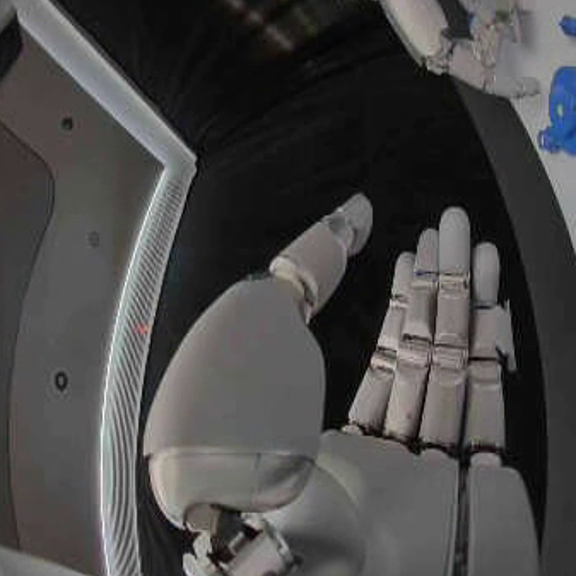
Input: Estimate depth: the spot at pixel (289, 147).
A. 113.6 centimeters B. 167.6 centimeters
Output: A
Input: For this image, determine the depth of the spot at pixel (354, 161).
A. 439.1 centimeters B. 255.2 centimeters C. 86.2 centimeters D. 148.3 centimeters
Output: C
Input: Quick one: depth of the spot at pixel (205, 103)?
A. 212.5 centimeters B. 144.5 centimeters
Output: B
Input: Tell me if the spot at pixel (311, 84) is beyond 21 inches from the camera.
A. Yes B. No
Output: A
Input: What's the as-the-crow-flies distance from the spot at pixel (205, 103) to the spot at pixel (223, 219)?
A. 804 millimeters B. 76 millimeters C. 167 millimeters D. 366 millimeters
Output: A
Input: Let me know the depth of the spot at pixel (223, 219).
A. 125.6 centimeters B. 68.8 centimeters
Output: A
